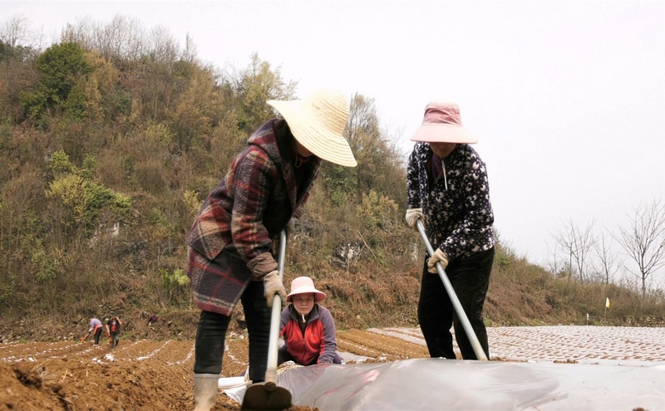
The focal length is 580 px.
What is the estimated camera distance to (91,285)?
58.2 ft

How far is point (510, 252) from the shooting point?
27703mm

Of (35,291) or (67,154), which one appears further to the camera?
(67,154)

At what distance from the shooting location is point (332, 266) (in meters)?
22.3

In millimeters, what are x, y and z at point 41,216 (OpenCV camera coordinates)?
(-9812, 364, 19516)

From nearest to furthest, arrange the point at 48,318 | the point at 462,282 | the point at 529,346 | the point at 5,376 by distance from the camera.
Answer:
the point at 5,376
the point at 462,282
the point at 529,346
the point at 48,318

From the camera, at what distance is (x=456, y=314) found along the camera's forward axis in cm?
302

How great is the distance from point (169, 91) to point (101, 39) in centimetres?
755

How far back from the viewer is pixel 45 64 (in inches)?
985

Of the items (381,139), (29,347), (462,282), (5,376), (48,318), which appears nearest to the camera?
(5,376)

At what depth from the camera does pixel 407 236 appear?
25078 millimetres

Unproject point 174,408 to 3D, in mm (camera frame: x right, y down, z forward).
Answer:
(-738, 950, 2715)

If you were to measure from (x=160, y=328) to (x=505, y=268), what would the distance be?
52.5ft

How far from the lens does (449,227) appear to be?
3275mm

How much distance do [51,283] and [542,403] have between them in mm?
18138

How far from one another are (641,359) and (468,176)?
474cm

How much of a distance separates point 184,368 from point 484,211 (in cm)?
563

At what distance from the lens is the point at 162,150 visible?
24844 millimetres

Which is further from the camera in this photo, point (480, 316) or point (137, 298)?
point (137, 298)

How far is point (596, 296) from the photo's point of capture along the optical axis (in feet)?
80.0

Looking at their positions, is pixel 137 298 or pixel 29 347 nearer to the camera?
pixel 29 347

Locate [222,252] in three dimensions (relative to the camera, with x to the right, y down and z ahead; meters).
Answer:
(-0.49, 0.21, 2.57)

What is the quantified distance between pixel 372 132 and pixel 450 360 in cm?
2640
